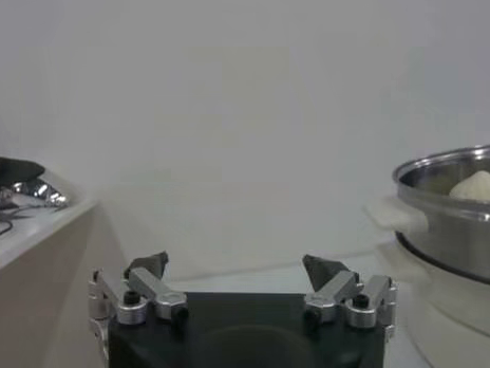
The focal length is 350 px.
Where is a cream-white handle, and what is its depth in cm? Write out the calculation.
Pixel: (394, 216)
Edges: (370, 202), (423, 232)
Size in pixels = √((423 − 370)² + (232 − 202)²) = 61 px
Actual size ≈ 6.7 cm
Distance from the camera = focal length × actual size / size in pixels = 350 × 6.7 / 61 = 38.4 cm
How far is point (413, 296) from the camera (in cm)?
42.6
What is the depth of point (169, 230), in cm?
72.4
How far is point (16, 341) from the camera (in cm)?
80.6
